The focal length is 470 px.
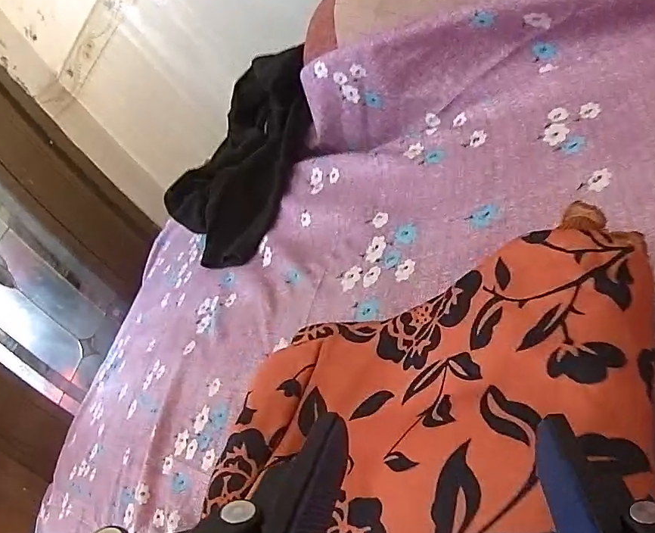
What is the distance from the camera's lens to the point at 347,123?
573 millimetres

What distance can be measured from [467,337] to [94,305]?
3.917 ft

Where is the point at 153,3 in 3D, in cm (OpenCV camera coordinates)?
(-41.8, -57.2, 86.6)

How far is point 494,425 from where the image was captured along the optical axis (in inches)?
6.32

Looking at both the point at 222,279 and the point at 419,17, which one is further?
the point at 222,279

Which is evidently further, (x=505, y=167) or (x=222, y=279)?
(x=222, y=279)

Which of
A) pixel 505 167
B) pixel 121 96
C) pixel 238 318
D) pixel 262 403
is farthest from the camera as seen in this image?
pixel 121 96

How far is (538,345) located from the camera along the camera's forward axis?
0.541 feet

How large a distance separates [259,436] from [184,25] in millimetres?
935

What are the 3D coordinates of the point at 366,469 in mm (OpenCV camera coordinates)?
(14, 88, 190)

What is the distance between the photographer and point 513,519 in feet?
0.42

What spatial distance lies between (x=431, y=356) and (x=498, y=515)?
88 millimetres

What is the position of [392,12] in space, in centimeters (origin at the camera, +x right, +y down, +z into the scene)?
(5.9, -28.9, 47.2)

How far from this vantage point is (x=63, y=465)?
0.64 meters

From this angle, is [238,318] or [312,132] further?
[312,132]

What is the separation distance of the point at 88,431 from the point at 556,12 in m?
0.82

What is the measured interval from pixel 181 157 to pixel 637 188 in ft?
3.85

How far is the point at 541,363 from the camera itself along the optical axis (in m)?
0.16

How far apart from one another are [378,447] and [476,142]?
29.9 centimetres

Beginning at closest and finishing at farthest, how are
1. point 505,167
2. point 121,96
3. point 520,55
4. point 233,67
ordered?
point 505,167
point 520,55
point 233,67
point 121,96

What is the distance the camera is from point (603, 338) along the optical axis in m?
0.15

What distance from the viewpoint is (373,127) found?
0.56m

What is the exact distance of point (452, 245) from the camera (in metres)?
0.33
